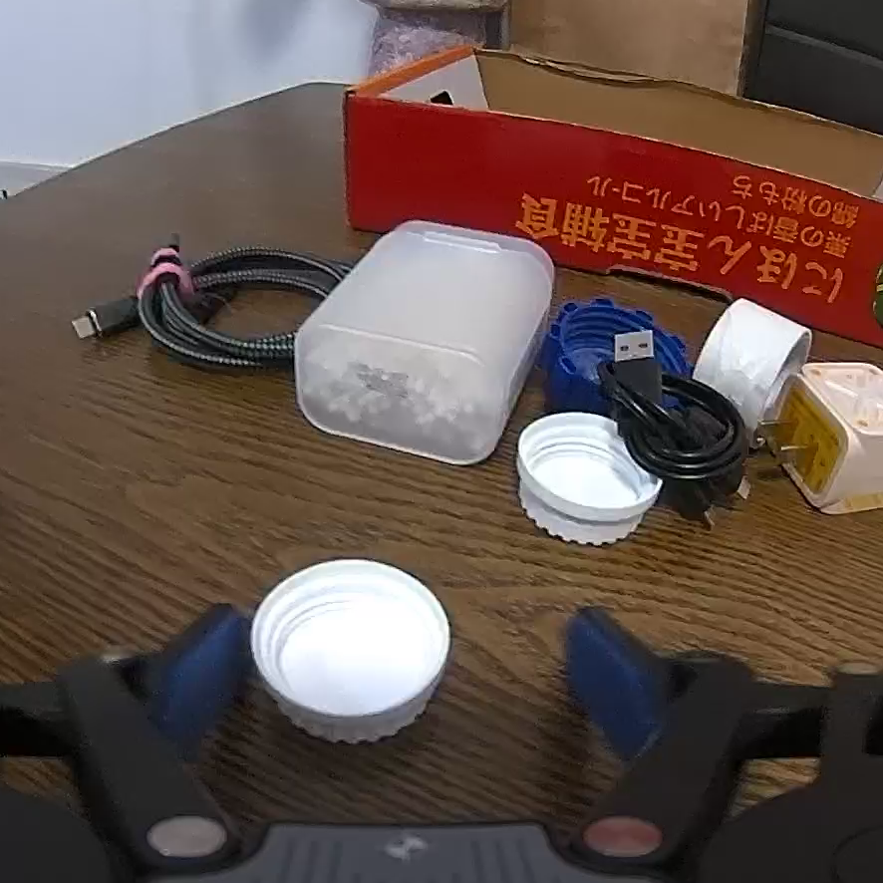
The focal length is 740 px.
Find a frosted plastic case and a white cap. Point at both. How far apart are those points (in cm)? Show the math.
Frosted plastic case: at (415, 357), depth: about 20.3 cm
White cap: at (581, 487), depth: about 19.0 cm
Gap in the image plane: about 5.6 cm
Depth gap = 20.3 - 19.0 = 1.3 cm
Straight-line distance = sqrt(gap in the image plane^2 + depth gap^2) = sqrt(5.6^2 + 1.3^2) = 5.7 cm
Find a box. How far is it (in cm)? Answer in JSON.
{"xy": [796, 212], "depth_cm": 27.5}
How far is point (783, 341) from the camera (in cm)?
20.4
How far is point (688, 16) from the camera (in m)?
0.48
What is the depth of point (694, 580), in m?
0.18
